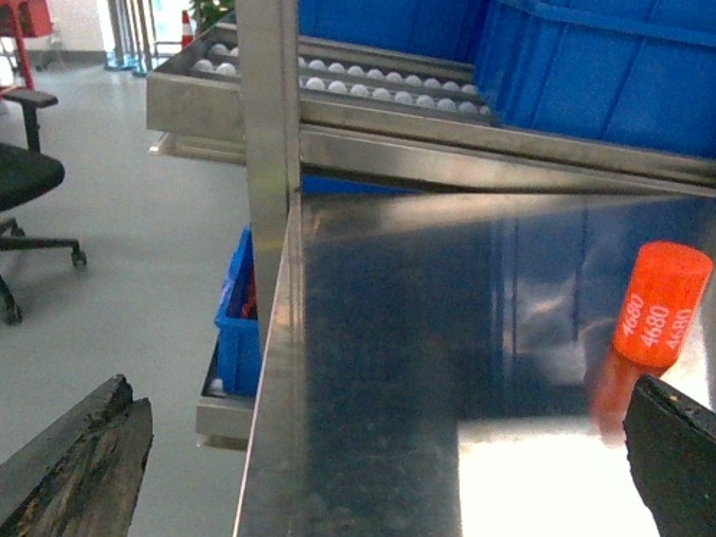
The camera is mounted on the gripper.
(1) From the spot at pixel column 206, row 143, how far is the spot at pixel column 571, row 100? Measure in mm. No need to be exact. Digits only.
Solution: 489
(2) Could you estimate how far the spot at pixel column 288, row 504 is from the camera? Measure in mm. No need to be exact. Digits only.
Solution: 323
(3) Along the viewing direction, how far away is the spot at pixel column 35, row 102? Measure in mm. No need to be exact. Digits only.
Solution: 1810
